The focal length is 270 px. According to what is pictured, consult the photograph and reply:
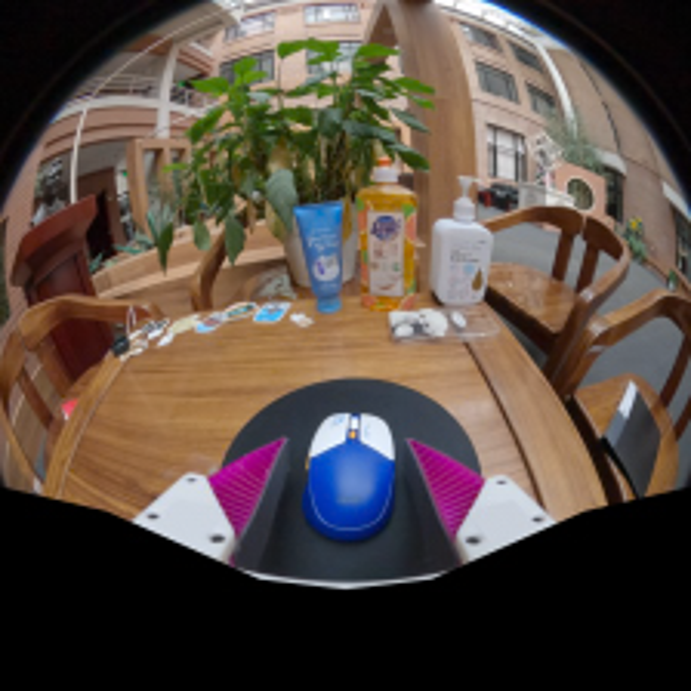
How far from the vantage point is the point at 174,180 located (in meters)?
3.81

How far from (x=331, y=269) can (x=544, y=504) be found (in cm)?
37.7

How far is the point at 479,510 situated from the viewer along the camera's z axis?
0.257 feet

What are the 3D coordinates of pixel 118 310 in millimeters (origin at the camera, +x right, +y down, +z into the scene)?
(-641, -98, 548)

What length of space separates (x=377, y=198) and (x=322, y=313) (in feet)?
0.61

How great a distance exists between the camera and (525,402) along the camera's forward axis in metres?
0.23

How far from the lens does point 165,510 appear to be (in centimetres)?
6.7

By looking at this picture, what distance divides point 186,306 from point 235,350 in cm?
125.7

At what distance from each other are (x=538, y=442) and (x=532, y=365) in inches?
4.56

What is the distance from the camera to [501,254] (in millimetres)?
2222

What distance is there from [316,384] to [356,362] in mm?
55

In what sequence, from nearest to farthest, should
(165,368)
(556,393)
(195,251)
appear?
1. (165,368)
2. (556,393)
3. (195,251)

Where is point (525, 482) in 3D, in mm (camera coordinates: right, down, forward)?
(150, 115, 163)

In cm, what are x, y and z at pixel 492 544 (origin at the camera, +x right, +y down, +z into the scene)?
(4.6, 6.2, 5.6)

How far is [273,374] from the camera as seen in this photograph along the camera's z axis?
0.981ft

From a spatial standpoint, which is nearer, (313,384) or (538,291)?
(313,384)

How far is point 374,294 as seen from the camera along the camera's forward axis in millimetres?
383

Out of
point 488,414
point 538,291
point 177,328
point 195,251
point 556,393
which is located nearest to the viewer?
point 488,414

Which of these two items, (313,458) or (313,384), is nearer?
(313,458)

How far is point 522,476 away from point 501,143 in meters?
7.47

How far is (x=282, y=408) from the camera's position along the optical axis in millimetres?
254

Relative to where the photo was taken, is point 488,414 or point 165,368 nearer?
point 488,414

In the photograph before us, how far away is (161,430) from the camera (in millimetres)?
231
